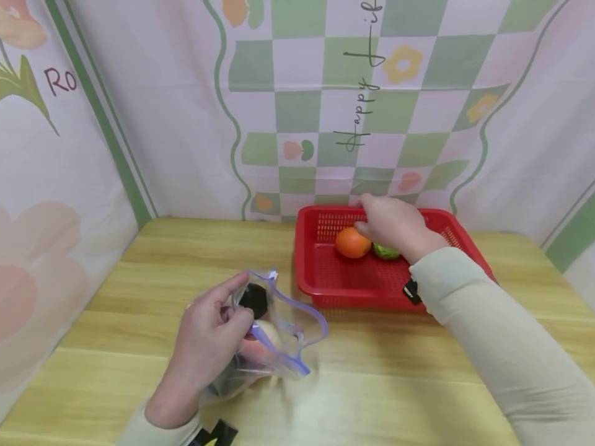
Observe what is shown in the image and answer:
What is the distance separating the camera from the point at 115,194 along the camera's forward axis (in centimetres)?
62.1

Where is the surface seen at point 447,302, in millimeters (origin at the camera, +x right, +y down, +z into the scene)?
(170, 101, 345)

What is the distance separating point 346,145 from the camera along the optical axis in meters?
0.618

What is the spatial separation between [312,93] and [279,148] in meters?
0.137

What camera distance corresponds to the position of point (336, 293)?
55.6 cm

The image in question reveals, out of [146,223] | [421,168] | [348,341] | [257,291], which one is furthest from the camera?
[146,223]

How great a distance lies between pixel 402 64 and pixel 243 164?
14.58 inches

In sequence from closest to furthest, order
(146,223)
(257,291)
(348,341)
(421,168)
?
(257,291)
(348,341)
(421,168)
(146,223)

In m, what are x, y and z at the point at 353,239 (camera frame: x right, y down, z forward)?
(0.123, 0.041, 0.654)

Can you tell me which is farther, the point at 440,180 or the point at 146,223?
the point at 146,223

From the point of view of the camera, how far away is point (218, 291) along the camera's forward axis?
351 millimetres

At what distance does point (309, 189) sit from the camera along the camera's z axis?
71.1cm

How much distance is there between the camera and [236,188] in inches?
28.79

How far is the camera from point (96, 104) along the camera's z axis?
1.873 ft

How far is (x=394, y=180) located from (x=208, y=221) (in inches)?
19.67

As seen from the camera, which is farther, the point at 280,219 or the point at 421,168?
the point at 280,219

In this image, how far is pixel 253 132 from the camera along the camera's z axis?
0.601 metres

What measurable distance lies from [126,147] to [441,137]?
0.669 meters

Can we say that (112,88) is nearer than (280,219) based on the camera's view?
Yes

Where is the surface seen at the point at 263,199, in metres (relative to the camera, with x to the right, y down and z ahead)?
(-0.087, -0.066, 0.754)

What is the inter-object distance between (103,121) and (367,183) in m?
0.580

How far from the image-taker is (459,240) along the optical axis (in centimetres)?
62.0

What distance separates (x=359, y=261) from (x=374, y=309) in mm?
146
